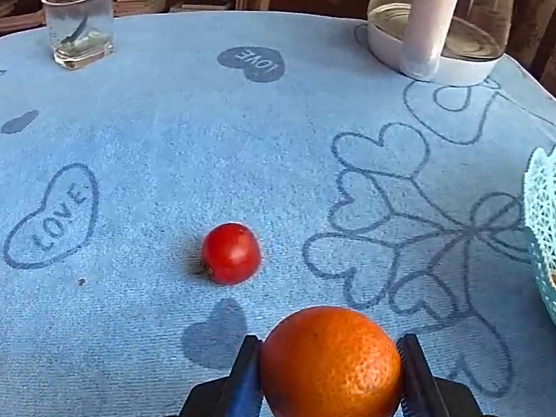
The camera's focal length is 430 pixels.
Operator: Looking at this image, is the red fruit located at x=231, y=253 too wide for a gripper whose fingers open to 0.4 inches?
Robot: yes
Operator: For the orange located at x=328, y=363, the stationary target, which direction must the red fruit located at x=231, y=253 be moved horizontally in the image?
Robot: right
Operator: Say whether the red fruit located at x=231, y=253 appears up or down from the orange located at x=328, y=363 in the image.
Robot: up
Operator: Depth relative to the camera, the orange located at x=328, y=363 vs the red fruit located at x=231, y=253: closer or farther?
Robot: closer
